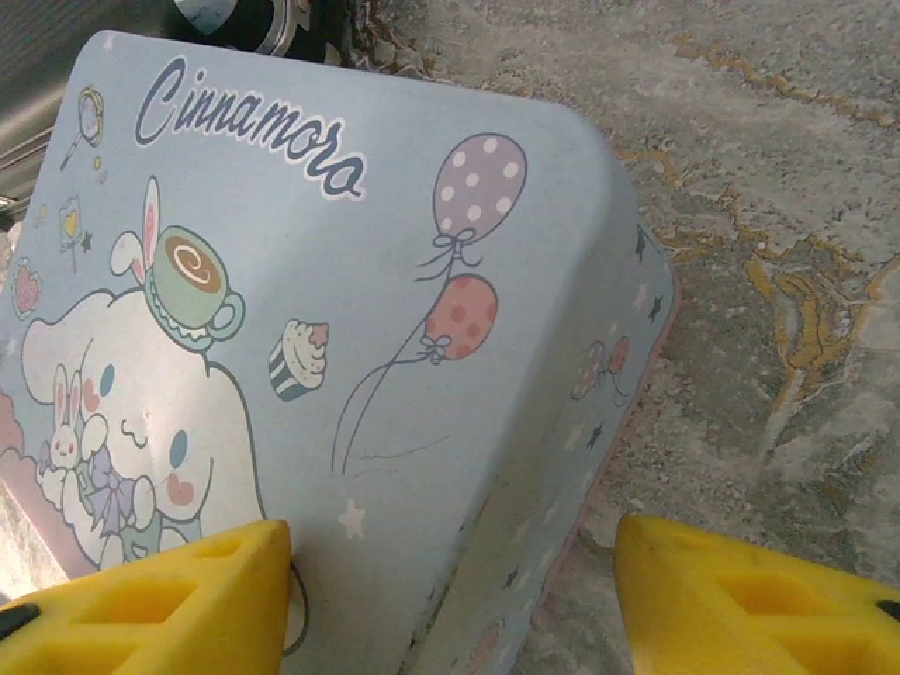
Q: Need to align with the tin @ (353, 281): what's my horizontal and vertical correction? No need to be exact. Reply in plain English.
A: Roughly 18 mm left and 41 mm up.
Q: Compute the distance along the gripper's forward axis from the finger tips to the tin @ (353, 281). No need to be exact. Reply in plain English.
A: 19 mm or so.
